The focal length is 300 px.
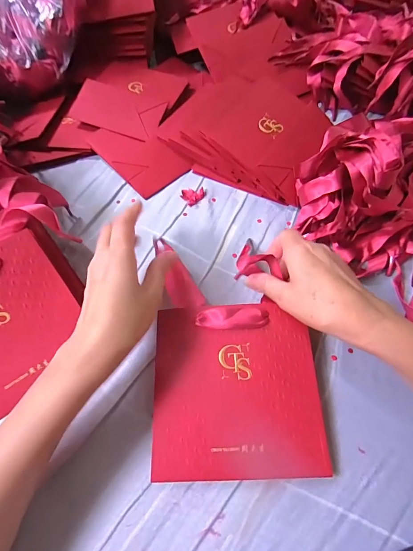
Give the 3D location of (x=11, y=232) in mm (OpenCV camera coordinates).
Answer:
(-188, -42, 294)

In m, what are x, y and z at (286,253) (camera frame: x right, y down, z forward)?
(0.070, -0.019, 0.266)

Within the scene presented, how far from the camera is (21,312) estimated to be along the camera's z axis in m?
0.29

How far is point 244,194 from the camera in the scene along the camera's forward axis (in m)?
0.40

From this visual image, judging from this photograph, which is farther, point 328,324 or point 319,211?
point 319,211

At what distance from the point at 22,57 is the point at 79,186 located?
21.3 cm

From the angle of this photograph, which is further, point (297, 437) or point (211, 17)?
point (211, 17)

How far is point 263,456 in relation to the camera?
9.38 inches

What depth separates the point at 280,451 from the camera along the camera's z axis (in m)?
0.24

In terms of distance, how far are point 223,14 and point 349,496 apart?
2.148ft

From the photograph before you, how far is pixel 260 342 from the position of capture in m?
0.27

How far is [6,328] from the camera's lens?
28.5 cm

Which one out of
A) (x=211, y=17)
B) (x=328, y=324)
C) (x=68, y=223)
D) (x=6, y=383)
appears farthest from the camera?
(x=211, y=17)

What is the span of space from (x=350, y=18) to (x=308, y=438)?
1.811 feet

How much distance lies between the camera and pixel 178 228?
1.235 ft

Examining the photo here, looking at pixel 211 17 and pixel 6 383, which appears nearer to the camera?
pixel 6 383

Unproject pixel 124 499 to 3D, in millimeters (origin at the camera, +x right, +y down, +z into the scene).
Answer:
(-65, 178, 242)

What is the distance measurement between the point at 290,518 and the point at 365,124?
0.40 metres

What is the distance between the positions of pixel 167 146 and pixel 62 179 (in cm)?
15.9

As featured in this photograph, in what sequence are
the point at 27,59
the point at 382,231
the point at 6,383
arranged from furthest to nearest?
1. the point at 27,59
2. the point at 382,231
3. the point at 6,383

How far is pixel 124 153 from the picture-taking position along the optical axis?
0.42m

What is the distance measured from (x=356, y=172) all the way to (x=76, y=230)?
0.32m

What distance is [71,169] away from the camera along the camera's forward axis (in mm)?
443
